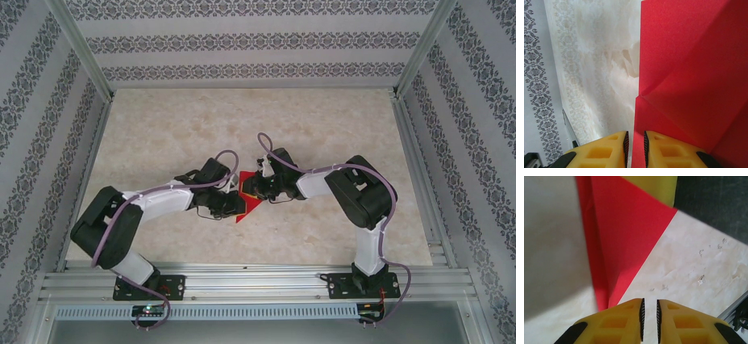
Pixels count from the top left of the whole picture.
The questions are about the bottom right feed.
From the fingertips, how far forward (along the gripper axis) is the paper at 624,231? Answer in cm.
3.0 cm.
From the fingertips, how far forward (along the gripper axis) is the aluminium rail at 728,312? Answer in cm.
14.8 cm.
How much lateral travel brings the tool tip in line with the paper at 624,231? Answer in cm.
Left: 1.7 cm.
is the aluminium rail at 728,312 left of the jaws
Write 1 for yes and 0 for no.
0
